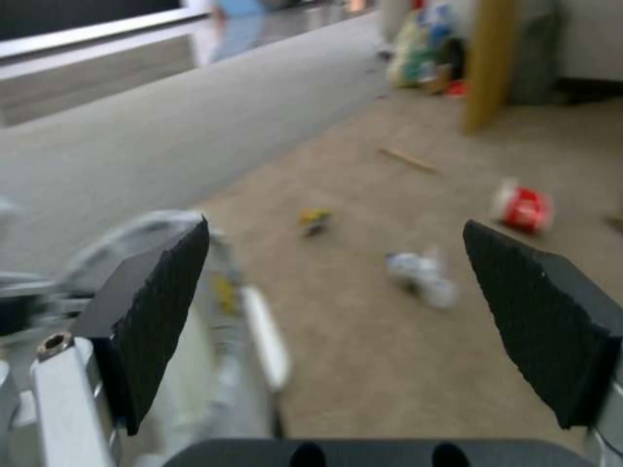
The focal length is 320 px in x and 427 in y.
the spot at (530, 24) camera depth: 1358 millimetres
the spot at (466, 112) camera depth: 1253 millimetres
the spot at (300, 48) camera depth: 3208 millimetres
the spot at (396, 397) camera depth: 556 millimetres
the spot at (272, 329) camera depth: 673 millimetres
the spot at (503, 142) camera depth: 1191 millimetres
